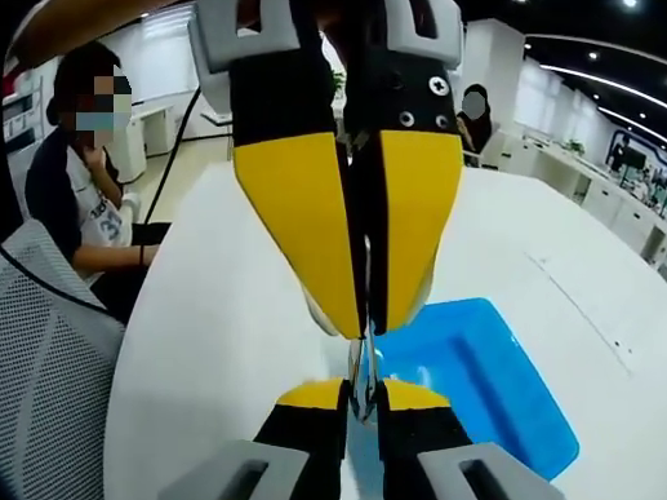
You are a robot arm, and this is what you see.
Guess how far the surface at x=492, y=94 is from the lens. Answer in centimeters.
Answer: 319.5 cm
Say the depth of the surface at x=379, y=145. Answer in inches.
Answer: 2.1 in
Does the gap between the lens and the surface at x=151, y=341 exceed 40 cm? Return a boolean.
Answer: false
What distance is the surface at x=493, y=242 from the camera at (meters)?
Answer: 0.398 m
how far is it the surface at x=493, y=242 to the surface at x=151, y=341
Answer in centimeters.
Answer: 49.2 cm
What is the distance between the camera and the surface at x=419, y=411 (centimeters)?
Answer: 7.3 cm
